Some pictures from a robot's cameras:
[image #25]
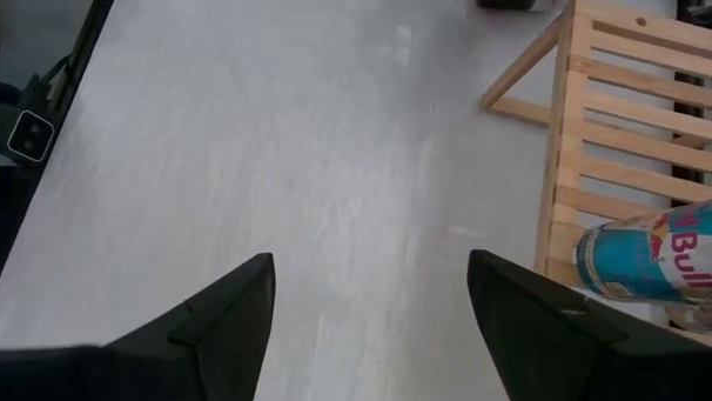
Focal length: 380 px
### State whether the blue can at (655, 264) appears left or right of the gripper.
right

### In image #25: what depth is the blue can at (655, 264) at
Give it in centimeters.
19.6

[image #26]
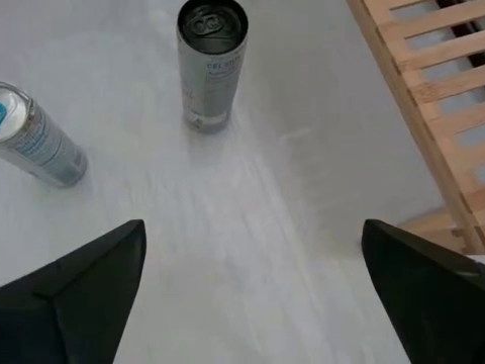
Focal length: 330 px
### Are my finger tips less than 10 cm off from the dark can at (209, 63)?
No.

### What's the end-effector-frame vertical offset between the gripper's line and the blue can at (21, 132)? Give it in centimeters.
up: 0.4

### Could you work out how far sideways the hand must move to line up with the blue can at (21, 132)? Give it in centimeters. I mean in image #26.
left: 16.6

